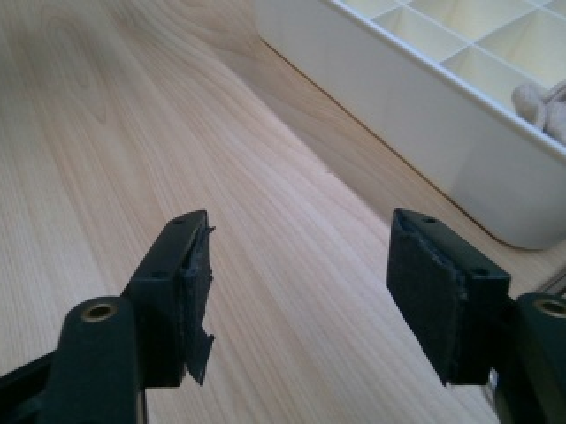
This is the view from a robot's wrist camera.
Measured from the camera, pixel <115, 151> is 26.6 cm away.
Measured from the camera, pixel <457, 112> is 18.9 cm away.
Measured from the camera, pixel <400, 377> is 18.3 cm away.
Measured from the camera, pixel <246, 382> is 18.2 cm away.
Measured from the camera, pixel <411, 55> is 19.2 cm away.
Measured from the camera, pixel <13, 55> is 33.5 cm away.
